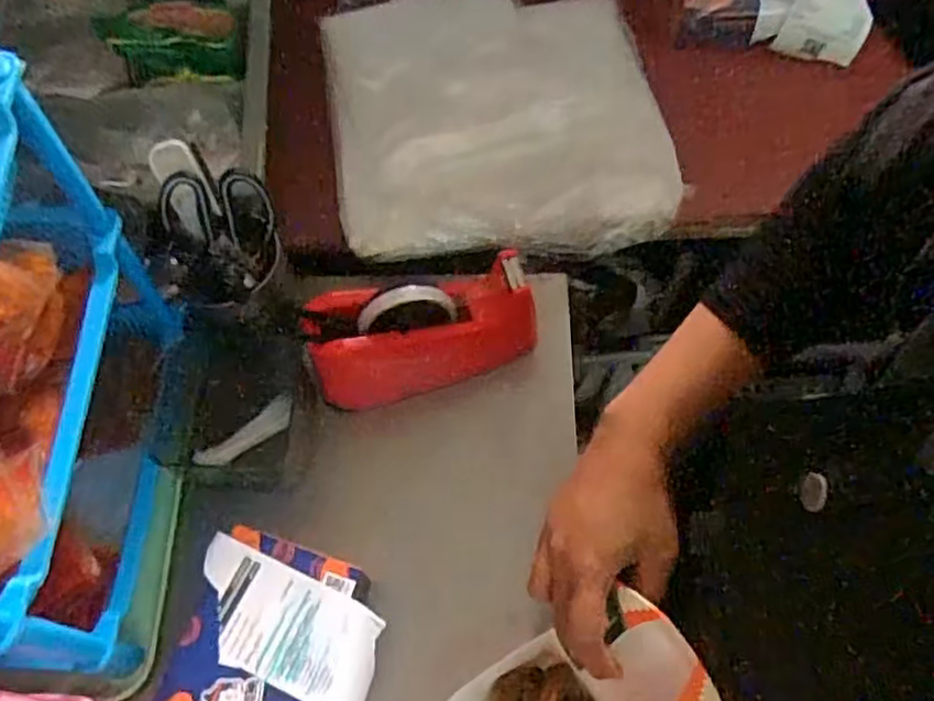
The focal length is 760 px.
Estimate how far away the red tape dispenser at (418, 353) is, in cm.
66.3
